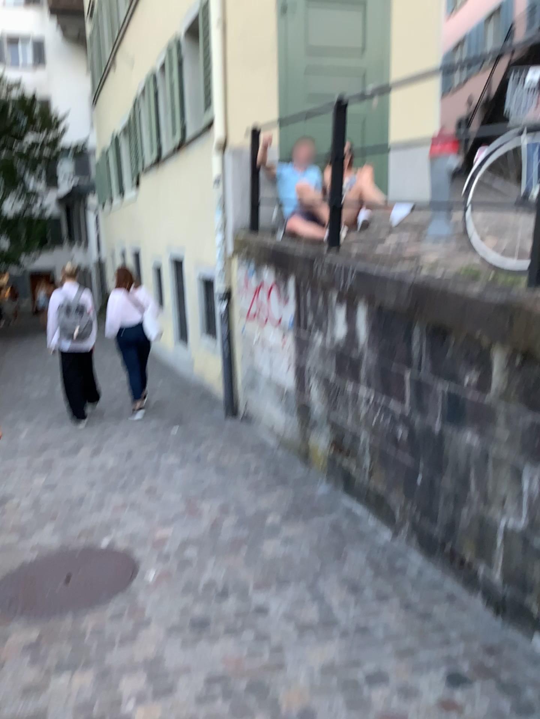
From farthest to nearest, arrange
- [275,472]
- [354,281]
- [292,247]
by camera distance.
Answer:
[275,472] → [292,247] → [354,281]

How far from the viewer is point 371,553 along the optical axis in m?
3.24

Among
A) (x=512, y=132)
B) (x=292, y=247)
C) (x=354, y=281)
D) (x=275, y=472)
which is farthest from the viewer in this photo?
(x=275, y=472)

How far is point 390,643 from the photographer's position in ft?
8.08

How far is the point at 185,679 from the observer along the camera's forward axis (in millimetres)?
2338

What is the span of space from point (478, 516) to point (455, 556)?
297 millimetres

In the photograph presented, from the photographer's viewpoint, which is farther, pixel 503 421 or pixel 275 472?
pixel 275 472

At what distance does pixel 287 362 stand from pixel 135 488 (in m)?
1.50

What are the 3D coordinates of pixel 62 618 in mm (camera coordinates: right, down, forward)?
(-982, 1265, 2832)

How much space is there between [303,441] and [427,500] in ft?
5.27

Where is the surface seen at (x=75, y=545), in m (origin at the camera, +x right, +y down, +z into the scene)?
(-1.17, 1.17, 3.61)

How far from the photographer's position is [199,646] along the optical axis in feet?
8.35

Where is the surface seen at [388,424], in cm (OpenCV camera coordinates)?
(67, 41, 333)

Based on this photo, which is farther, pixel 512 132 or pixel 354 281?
pixel 354 281

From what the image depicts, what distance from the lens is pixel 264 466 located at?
4.77m

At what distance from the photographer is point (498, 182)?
3.03m

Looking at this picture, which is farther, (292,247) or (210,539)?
(292,247)

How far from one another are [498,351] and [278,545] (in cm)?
175

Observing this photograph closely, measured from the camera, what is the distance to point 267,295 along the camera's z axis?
497 centimetres

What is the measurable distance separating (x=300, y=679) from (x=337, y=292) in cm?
214

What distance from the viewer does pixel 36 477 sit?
4805mm

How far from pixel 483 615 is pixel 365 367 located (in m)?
1.44

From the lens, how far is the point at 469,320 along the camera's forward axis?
2.49 meters
